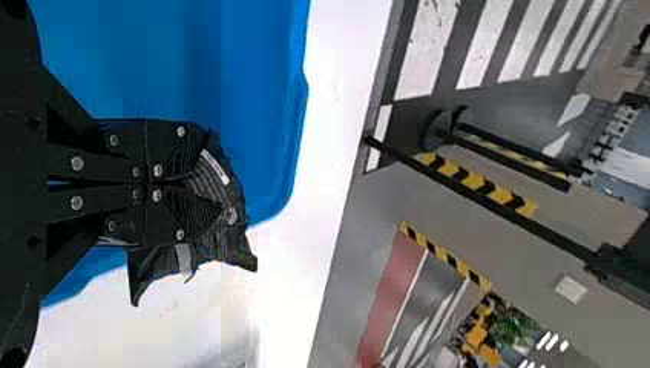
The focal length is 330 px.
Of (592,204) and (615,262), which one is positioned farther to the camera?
(592,204)

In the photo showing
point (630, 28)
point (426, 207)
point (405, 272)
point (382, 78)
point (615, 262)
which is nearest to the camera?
point (615, 262)

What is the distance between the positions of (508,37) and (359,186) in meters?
1.700

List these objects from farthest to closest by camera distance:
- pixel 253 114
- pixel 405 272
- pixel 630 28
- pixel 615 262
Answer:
1. pixel 630 28
2. pixel 405 272
3. pixel 615 262
4. pixel 253 114

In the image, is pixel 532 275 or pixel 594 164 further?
pixel 594 164

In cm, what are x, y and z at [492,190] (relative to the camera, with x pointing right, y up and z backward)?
(110.5, -5.4, -218.1)

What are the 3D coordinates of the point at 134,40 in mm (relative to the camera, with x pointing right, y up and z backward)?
(-128, 96, -221)

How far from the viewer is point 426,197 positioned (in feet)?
8.283

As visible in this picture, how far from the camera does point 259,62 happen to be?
0.820 feet

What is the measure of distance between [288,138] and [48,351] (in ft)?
0.933

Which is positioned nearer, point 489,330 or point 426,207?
point 426,207

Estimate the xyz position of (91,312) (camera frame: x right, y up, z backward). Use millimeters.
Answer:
(-214, -119, -300)

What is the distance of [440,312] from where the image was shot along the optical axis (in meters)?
6.066

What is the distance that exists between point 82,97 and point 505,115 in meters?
3.785

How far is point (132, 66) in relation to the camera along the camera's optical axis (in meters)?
0.228

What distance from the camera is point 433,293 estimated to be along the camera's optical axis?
492.5 centimetres

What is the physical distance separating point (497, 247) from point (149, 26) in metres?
2.429

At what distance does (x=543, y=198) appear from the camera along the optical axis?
212.3 centimetres

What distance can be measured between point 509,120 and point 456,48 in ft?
6.278

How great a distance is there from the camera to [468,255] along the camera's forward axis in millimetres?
2384

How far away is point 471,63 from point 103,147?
2.561 metres

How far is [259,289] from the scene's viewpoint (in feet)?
1.524

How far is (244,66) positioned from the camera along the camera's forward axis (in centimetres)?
26.0
